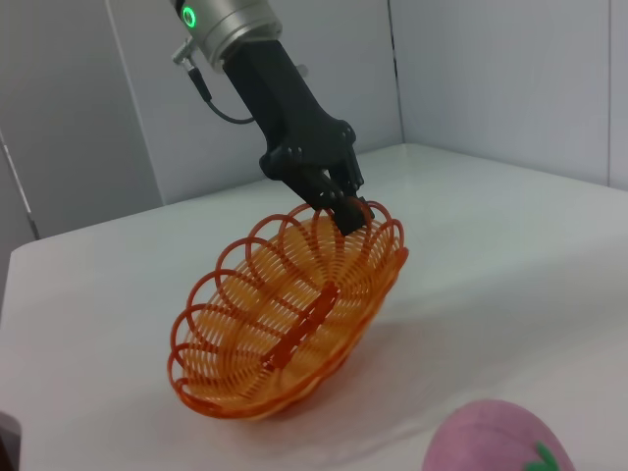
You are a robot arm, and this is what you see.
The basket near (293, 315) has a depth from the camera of 37.4 cm.
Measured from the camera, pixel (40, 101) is 91.4 cm away.
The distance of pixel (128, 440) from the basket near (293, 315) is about 11.7 cm.
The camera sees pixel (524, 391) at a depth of 30.7 cm.
